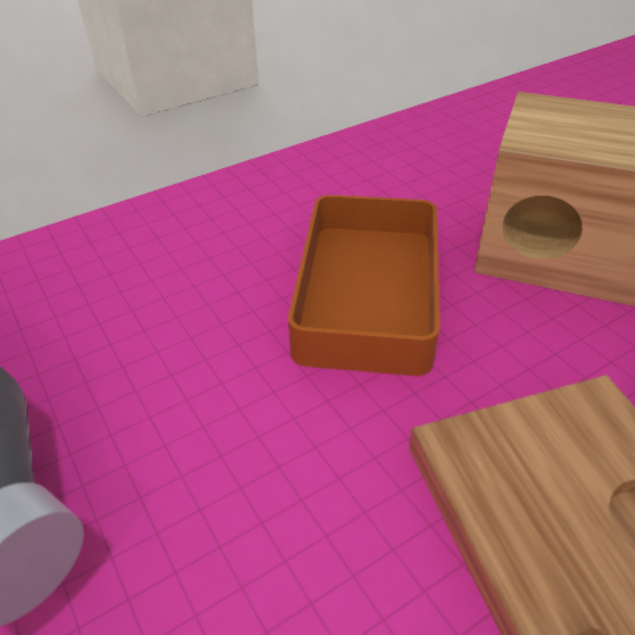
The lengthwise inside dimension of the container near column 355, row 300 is 0.08 meters.
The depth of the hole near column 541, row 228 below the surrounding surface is 0.02 meters.
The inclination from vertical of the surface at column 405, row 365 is 0 deg.
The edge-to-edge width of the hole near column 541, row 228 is 0.03 meters.
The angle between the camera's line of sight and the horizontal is 44 deg.
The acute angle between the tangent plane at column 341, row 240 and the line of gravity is 90 deg.
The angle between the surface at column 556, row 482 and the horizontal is 0 deg.
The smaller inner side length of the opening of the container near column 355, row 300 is 0.05 meters.
